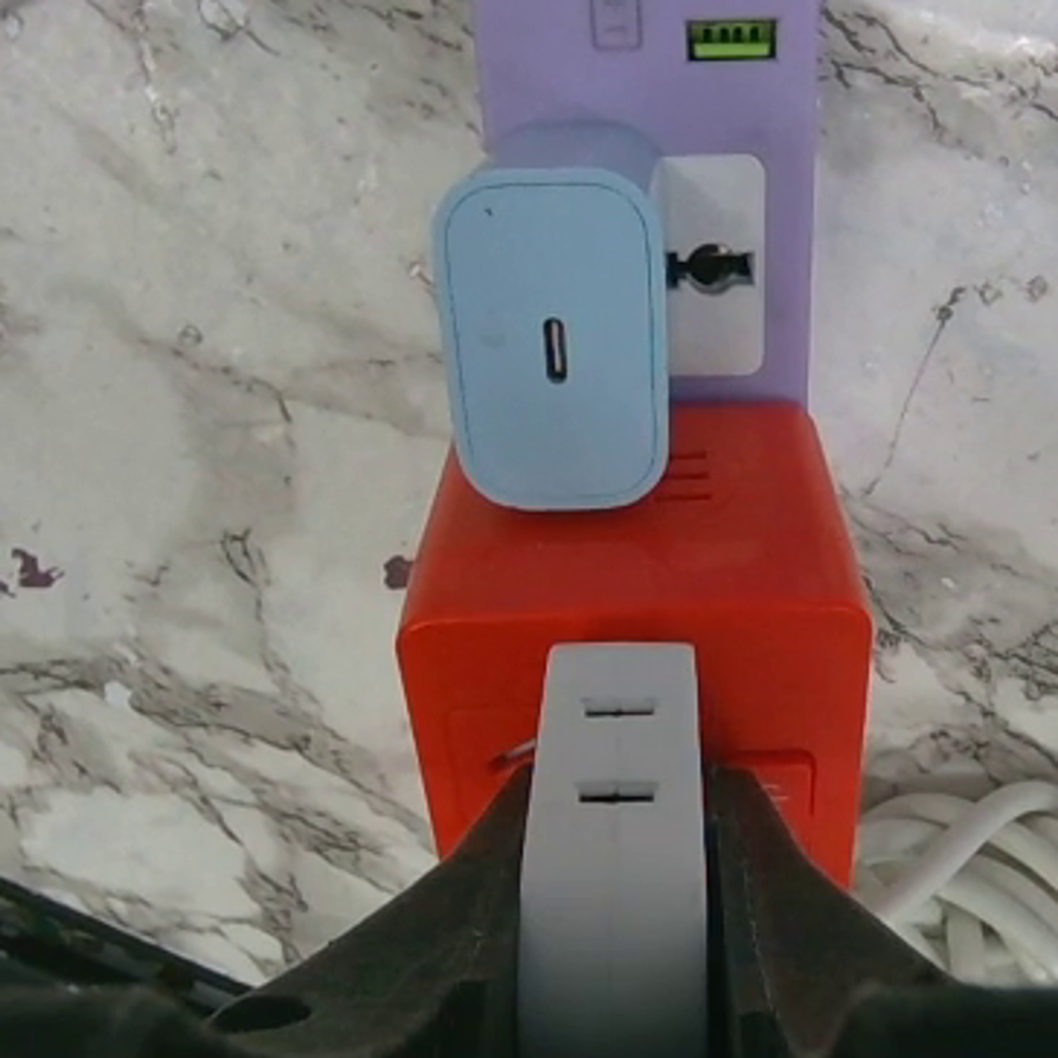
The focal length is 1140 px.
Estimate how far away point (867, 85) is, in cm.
19.0
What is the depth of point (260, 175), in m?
0.197
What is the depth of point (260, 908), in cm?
29.4
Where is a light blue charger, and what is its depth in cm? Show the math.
Pixel: (547, 239)
Opposite edges: (442, 321), (662, 315)
Size in the image = √((662 − 442)² + (321 − 315)²) = 220 px
Physical size ≈ 2.7 cm
Depth = focal length × physical size / size in the image = 1140 × 2.7 / 220 = 14.0 cm
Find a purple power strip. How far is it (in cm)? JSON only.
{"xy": [579, 15], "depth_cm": 15.7}
